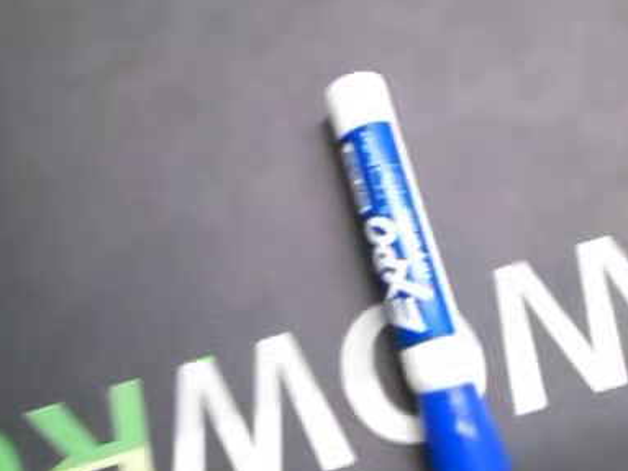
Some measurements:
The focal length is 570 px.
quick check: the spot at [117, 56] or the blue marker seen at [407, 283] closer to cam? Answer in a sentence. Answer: Of the blue marker seen at [407, 283] and the spot at [117, 56], the one nearer the lens is the blue marker seen at [407, 283].
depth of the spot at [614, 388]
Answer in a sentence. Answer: The spot at [614, 388] has a depth from the camera of 149 millimetres.
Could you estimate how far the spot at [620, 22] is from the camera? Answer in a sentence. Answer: Relative to the camera, the spot at [620, 22] sits at a depth of 174 millimetres.
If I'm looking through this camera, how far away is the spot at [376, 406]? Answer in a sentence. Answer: The distance from the camera to the spot at [376, 406] is 153 millimetres.
